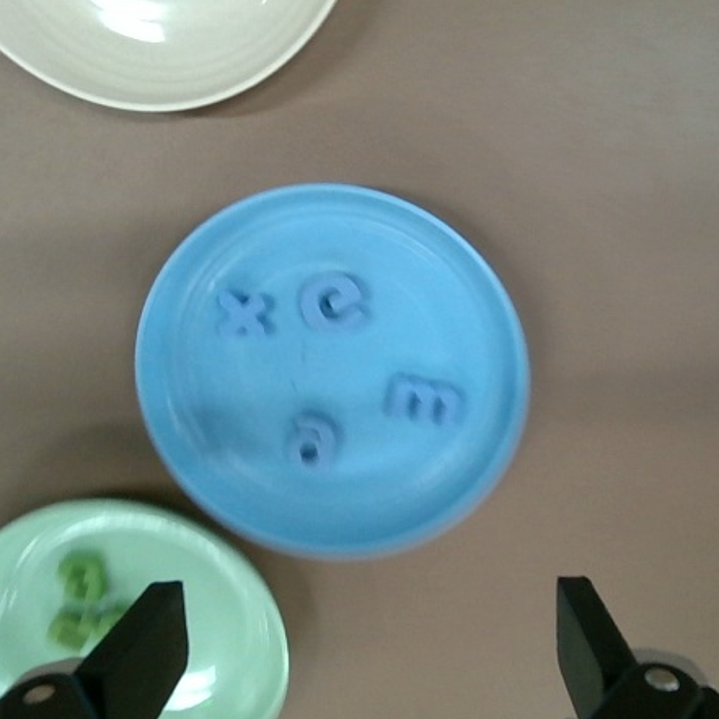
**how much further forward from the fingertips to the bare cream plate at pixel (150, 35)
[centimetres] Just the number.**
15.7

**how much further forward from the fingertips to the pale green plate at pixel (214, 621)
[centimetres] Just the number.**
21.0

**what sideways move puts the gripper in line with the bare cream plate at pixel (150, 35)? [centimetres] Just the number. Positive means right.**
-11.2

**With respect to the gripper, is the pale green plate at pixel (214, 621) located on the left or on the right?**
left

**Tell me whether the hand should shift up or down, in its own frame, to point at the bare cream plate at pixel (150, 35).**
up

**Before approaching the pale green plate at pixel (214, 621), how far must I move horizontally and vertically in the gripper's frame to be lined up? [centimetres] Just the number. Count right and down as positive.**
[-10.9, 12.6]

